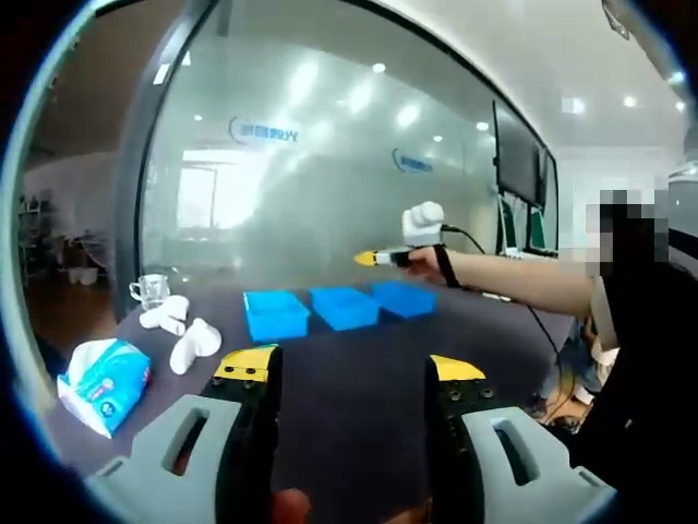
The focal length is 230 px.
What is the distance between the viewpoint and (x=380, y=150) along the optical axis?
86.6 cm

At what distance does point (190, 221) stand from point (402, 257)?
0.62 meters

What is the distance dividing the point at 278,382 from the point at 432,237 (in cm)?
34.1

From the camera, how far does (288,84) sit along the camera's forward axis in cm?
64.3

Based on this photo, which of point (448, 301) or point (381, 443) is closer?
point (381, 443)

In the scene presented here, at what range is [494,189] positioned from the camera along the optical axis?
135.5 cm

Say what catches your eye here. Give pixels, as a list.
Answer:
- blue tissue pack [104, 380]
- glass cup [148, 289]
- frosted glass wall [326, 164]

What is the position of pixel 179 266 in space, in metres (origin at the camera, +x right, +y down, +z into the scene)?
(-0.547, 0.041, 0.564)

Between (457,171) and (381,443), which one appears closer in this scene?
(381,443)

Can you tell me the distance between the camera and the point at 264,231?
2.275 ft

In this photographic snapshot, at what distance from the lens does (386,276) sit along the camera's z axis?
95.8 cm

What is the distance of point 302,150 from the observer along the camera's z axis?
2.346ft

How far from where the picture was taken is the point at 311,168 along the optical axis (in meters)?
0.74

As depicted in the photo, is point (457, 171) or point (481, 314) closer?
point (481, 314)

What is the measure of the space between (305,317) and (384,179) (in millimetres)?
662

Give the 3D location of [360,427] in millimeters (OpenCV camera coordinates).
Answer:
(5, 189, 201)

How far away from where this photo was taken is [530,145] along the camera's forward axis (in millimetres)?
874

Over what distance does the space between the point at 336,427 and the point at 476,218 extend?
134.6 centimetres
